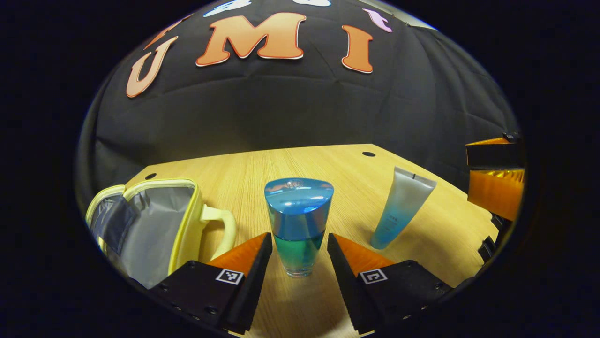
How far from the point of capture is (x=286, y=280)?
13.9 centimetres

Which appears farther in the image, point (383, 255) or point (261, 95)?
point (261, 95)

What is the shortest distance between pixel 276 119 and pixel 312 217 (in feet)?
1.742

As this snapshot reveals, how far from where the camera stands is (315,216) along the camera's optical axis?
0.088 metres

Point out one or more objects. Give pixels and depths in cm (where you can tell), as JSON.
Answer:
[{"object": "blue glass bottle", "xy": [298, 225]}, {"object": "blue-and-silver tube", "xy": [402, 208], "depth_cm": 13.6}, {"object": "yellow case", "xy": [154, 226]}, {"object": "wooden table", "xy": [290, 164], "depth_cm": 47.2}]

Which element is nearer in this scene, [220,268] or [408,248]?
[220,268]

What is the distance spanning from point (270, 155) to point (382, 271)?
20.97 inches

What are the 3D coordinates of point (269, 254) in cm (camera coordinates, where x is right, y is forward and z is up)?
(-2.8, 11.7, -8.7)

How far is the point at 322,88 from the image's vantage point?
0.492 meters

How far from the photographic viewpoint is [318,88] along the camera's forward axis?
492 mm

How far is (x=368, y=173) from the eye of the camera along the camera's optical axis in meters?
0.406

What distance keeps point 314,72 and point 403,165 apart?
1.692 feet

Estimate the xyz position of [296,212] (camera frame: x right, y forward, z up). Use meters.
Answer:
(-0.002, 0.084, -0.027)

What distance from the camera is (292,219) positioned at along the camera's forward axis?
8.6 cm

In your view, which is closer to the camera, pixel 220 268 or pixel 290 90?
pixel 220 268

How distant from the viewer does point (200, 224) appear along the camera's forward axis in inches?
7.25

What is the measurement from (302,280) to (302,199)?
14.4 centimetres

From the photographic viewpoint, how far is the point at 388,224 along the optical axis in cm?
15.6
